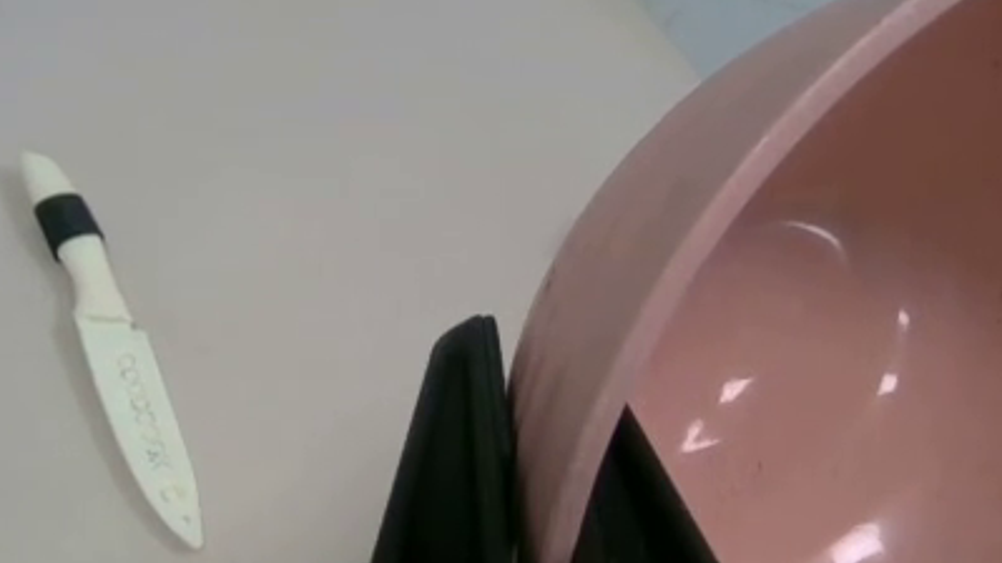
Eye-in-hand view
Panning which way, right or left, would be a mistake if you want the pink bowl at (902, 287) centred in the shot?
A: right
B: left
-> B: left
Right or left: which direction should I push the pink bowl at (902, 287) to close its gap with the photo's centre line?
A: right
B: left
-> B: left
